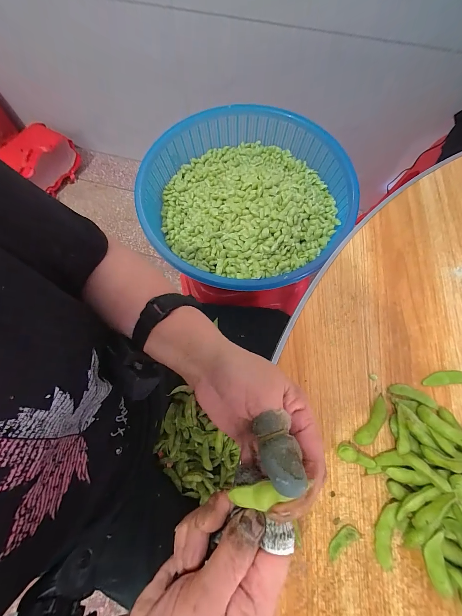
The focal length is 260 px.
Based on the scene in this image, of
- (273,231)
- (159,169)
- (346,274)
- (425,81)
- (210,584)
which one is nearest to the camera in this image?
(210,584)

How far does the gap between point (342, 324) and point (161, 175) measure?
1.553 ft

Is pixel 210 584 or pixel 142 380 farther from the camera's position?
pixel 142 380

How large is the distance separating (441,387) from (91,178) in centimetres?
140.6

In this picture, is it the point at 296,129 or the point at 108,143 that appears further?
the point at 108,143

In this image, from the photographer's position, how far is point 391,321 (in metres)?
0.283

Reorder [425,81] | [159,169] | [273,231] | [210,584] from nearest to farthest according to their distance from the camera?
[210,584]
[273,231]
[159,169]
[425,81]

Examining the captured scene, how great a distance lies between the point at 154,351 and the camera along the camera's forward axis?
0.254 m

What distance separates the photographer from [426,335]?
0.912 ft

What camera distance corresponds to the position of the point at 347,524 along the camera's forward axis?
228 millimetres

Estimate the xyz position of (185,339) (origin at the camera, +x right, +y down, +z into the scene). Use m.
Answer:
(-0.041, 0.028, 0.236)

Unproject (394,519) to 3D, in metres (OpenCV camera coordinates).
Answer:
(0.138, 0.178, 0.221)

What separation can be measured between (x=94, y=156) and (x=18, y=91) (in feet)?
1.281

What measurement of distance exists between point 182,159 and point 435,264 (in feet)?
1.679

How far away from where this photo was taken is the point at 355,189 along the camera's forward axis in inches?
19.47

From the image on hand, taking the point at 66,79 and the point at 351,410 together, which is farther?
the point at 66,79

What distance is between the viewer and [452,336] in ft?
0.914

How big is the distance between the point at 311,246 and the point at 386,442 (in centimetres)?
33.1

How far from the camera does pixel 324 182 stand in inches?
21.81

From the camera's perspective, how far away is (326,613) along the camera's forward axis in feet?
0.689

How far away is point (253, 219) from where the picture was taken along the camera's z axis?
43.2 cm

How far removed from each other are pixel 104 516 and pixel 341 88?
1.460 m

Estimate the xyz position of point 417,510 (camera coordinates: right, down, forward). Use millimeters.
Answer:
(152, 165, 213)
